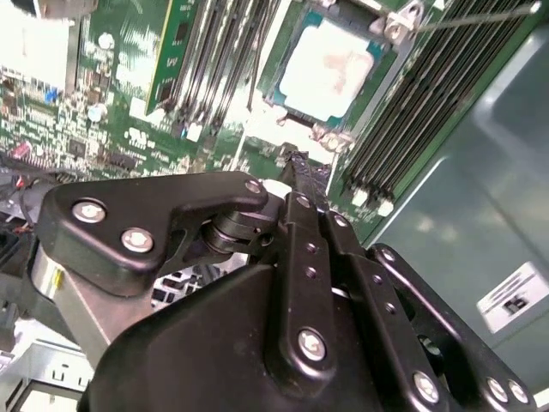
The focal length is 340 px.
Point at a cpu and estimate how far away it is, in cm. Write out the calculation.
Pixel: (330, 72)
Edge pixels: (304, 112), (346, 32)
Apparent span = √((346 - 304)² + (112 - 32)²) = 90 px
Physical span ≈ 4.8 cm
Distance from the camera = focal length × physical span / apparent span = 340 × 4.8 / 90 = 18.1 cm
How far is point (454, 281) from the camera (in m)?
0.172
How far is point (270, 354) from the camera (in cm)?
6.2
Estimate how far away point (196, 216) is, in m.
0.096
